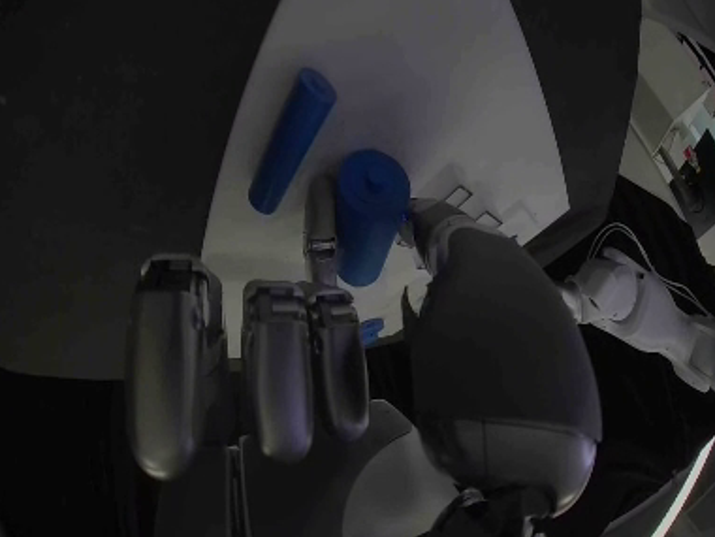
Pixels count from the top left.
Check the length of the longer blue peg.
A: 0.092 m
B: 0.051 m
B: 0.051 m
